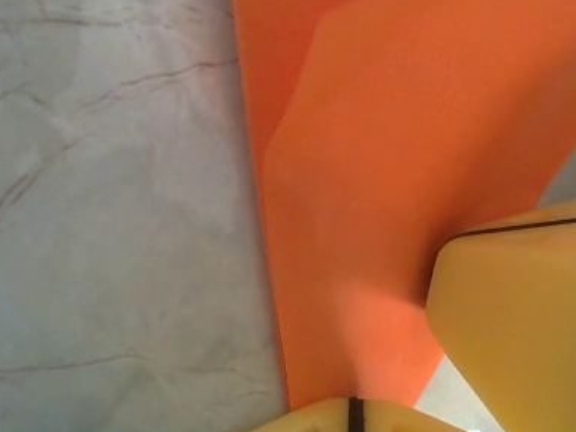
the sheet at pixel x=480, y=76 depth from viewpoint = 85mm
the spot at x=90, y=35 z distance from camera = 61mm
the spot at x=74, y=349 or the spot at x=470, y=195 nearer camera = the spot at x=74, y=349
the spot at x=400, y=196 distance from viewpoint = 84mm
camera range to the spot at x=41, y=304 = 66mm
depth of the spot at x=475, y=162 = 89mm
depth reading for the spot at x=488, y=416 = 113mm
